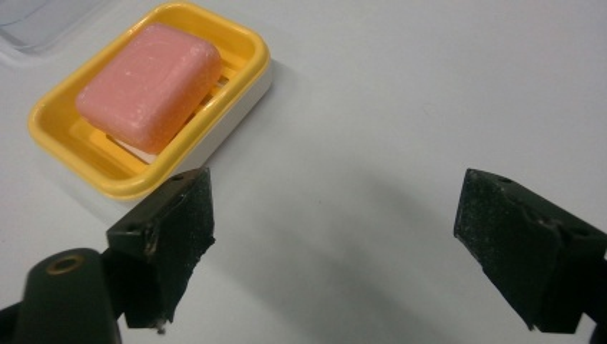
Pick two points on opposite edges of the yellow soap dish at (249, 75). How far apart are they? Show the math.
Real size ≈ 13.0 cm
Edges: (71, 170), (247, 30)
Apparent size = √((247 − 71)² + (170 − 30)²) = 225 px
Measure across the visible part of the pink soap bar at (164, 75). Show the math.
Real size ≈ 7.8 cm
Edges: (108, 134), (200, 38)
Apparent size = √((200 − 108)² + (134 − 38)²) = 133 px
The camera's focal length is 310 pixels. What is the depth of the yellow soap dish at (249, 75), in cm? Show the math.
Distance = focal length × real size / apparent size = 310 × 13.0 / 225 = 17.9 cm
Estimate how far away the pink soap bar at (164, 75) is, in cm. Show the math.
Distance = focal length × real size / apparent size = 310 × 7.8 / 133 = 18.2 cm
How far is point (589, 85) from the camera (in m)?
0.23
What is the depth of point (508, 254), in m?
0.07
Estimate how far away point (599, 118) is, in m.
0.21
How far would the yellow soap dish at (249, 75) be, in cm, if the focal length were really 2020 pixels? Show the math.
Distance = focal length × real size / apparent size = 2020 × 13.0 / 225 = 116.7 cm
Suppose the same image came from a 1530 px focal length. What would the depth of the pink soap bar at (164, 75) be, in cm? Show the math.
Distance = focal length × real size / apparent size = 1530 × 7.8 / 133 = 89.7 cm
